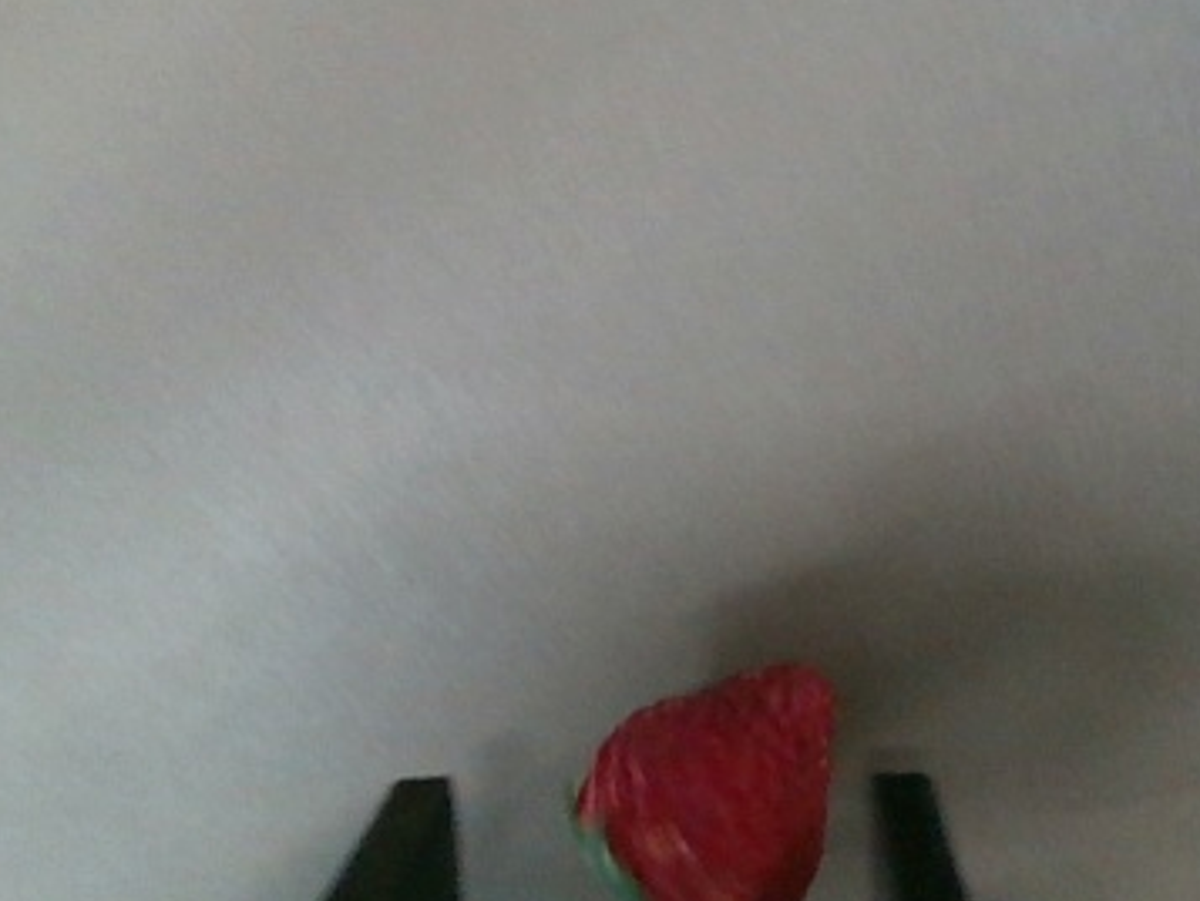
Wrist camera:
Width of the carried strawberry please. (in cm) 3.2 centimeters
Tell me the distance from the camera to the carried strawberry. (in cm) 14.0 centimeters
